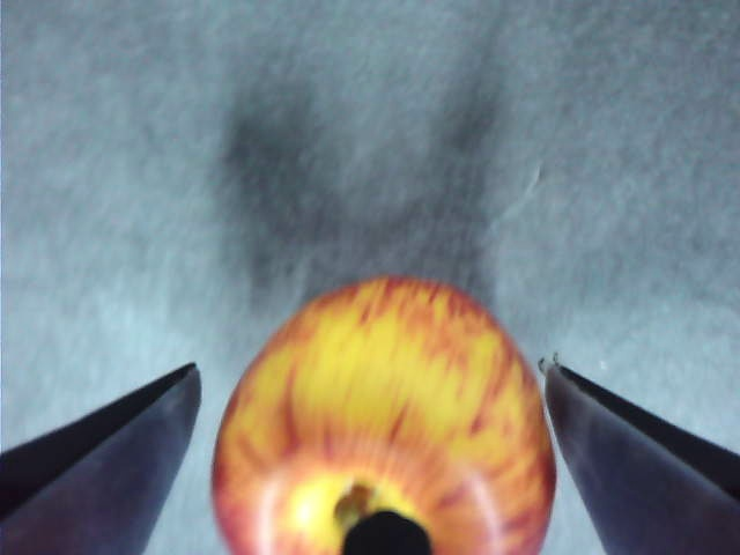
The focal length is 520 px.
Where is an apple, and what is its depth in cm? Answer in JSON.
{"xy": [382, 416], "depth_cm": 9.3}
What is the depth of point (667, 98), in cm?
13.5
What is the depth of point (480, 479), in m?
0.092
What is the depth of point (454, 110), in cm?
13.7
